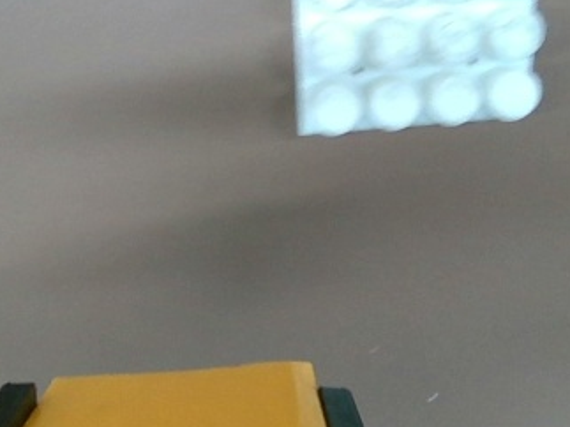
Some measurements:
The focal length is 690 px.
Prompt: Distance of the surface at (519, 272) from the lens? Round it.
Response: I'd say 0.43 meters.

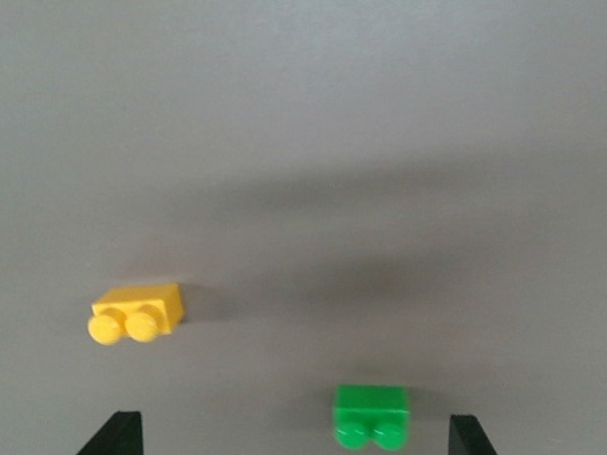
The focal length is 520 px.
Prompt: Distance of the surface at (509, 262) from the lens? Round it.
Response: I'd say 0.43 meters.

